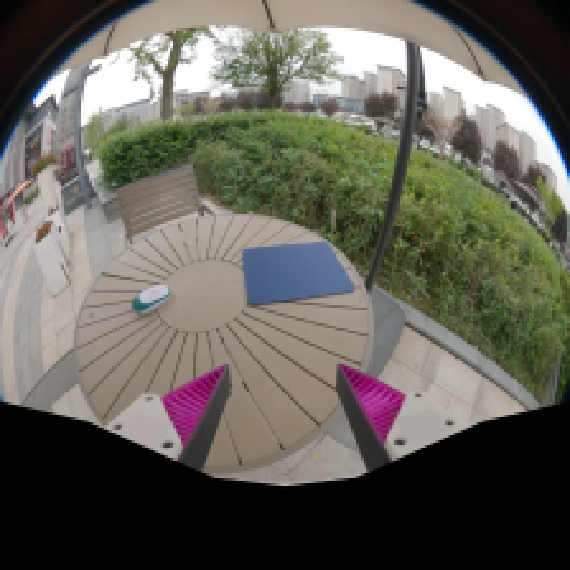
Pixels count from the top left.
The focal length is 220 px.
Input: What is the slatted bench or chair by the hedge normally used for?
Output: It is normally used for sitting on.
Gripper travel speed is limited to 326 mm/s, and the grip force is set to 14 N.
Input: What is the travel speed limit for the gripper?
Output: The gripper's travel speed limit is 326 mm/s.
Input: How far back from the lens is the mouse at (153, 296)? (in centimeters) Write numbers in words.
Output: forty-four centimetres
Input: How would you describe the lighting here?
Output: Soft, overcast daylight
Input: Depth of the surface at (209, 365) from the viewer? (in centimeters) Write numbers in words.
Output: thirty-seven centimetres
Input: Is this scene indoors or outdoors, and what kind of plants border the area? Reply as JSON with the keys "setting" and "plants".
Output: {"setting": "outdoors", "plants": "green hedge"}
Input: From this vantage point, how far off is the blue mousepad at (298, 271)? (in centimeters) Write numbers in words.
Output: fifty-six centimetres
